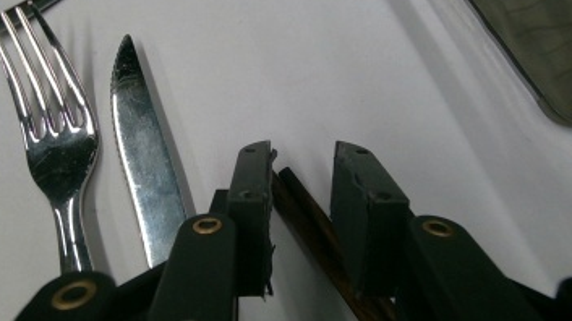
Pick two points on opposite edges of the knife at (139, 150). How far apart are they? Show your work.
Physical size ≈ 1.7 cm
Opposite edges: (121, 156), (172, 142)
Size in the image = √((172 - 121)² + (156 - 142)²) = 53 px
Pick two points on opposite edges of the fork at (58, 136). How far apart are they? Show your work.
Physical size ≈ 2.3 cm
Opposite edges: (24, 147), (95, 125)
Size in the image = √((95 - 24)² + (147 - 125)²) = 74 px
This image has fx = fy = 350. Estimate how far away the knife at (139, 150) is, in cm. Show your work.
Distance = focal length · physical size / size in the image = 350 · 1.7 / 53 = 11.2 cm
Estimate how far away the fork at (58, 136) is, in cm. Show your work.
Distance = focal length · physical size / size in the image = 350 · 2.3 / 74 = 10.9 cm
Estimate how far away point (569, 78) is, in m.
0.108
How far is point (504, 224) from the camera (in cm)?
10.6
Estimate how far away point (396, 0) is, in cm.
13.9
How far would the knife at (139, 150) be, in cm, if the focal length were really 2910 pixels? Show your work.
Distance = focal length · physical size / size in the image = 2910 · 1.7 / 53 = 93.3 cm
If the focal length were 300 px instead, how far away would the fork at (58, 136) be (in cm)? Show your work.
Distance = focal length · physical size / size in the image = 300 · 2.3 / 74 = 9.3 cm
